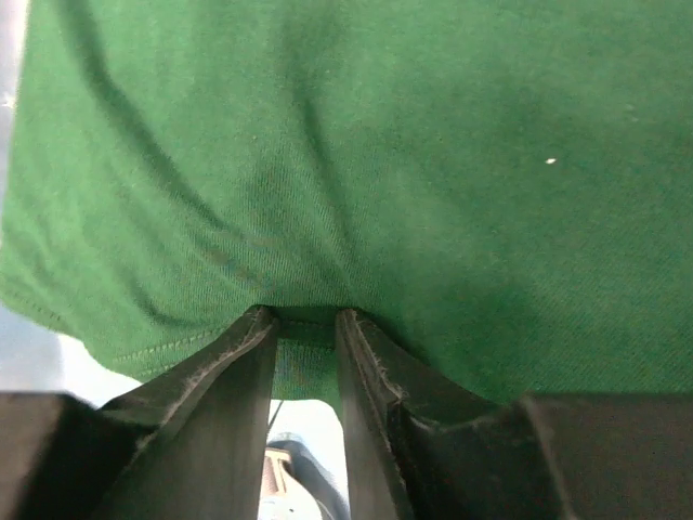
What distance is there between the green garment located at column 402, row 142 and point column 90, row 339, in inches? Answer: The vector from the green garment located at column 402, row 142 to point column 90, row 339 has a length of 5.0 inches.
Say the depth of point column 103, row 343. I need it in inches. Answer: The distance between the lens and point column 103, row 343 is 6.1 inches.
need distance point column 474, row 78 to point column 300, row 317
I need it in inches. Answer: Measured point to point, point column 474, row 78 and point column 300, row 317 are 2.9 inches apart.
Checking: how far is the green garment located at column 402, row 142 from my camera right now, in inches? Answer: The green garment located at column 402, row 142 has a depth from the camera of 4.0 inches.
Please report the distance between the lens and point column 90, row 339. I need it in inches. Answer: Relative to the camera, point column 90, row 339 sits at a depth of 6.2 inches.
